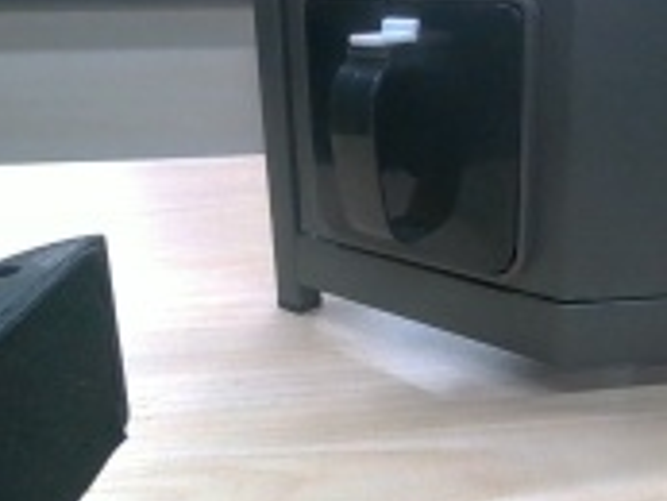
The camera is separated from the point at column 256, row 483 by 5.8 in.
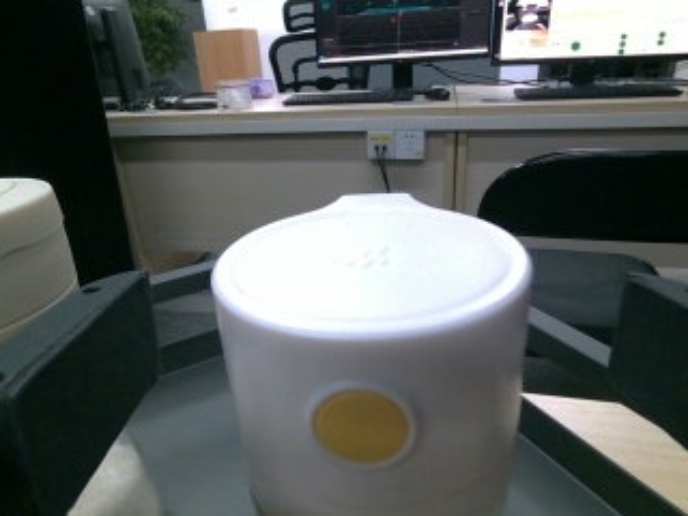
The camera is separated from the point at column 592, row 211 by 30.1 in.
